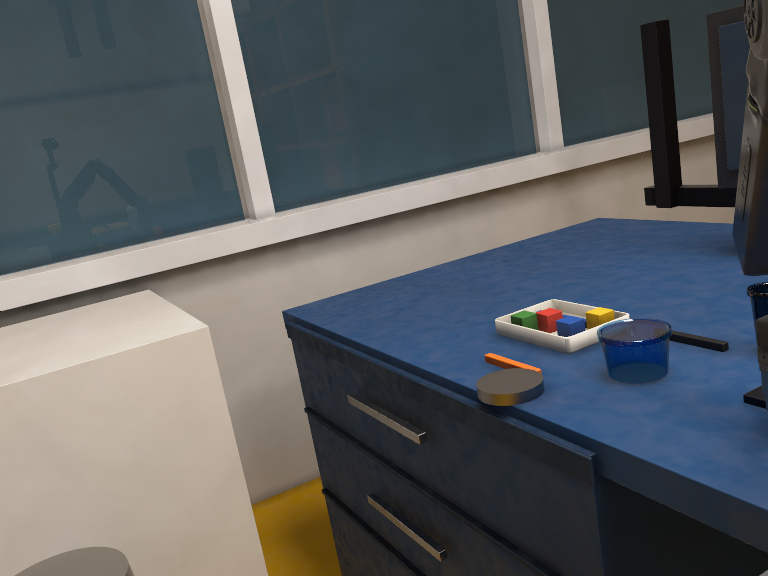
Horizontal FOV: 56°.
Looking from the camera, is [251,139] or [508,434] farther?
[251,139]

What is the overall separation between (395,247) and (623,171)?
1191 millimetres

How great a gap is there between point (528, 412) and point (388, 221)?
168.1 centimetres

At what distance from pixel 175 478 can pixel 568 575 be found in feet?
2.892

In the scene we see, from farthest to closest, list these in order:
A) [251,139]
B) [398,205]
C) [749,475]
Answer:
[398,205]
[251,139]
[749,475]

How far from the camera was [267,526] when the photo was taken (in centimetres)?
233.6

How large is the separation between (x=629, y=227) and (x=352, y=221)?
910 millimetres

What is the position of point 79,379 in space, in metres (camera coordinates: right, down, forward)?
(-0.602, 0.181, 1.415)

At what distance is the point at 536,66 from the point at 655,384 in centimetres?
217.1

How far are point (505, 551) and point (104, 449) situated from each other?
835 millimetres

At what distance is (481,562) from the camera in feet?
4.001

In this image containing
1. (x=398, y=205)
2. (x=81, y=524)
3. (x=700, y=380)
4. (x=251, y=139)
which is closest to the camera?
(x=700, y=380)

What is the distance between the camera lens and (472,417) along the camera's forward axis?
1108 millimetres

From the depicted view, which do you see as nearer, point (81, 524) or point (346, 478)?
point (81, 524)

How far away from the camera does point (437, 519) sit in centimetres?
132.8

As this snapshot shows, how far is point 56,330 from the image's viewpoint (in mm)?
1754

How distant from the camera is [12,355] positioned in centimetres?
157.6

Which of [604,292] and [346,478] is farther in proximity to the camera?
[346,478]

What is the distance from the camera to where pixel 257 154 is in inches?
93.08

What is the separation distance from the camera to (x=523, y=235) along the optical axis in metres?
2.928

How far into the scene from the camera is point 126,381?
145.9 cm

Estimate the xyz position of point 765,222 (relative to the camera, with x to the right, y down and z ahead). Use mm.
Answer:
(375, -64, 703)

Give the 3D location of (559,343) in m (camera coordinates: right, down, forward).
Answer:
(0.293, 0.093, 1.195)
